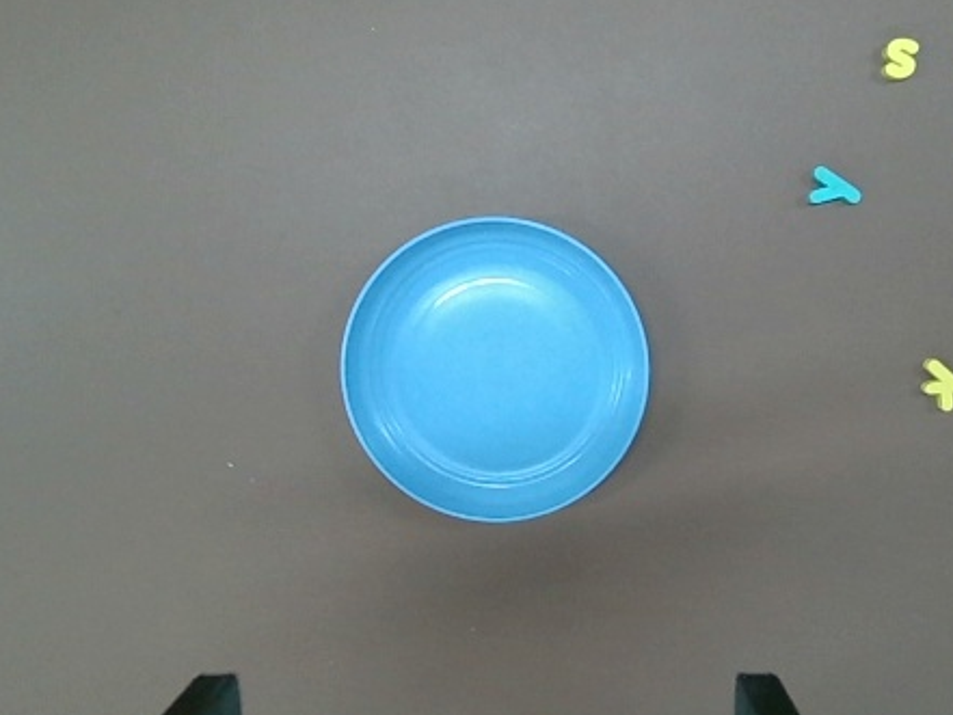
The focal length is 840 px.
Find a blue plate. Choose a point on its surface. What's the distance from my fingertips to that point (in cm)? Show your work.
Where the fingertips would meet: at (490, 693), depth ≈ 16.4 cm
Blue plate: at (495, 366), depth ≈ 55.3 cm
Forward = object depth − fingertip depth = 55.3 − 16.4 = 38.9 cm
Right of the fingertips ≈ -2.0 cm
Down from the fingertips ≈ -6.9 cm
Straight-line distance = √(forward² + right² + down²) = √(38.9² + (-2.0)² + (-6.9)²) = 39.6 cm
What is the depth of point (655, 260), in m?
0.55
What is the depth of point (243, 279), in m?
0.55
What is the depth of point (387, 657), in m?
0.59
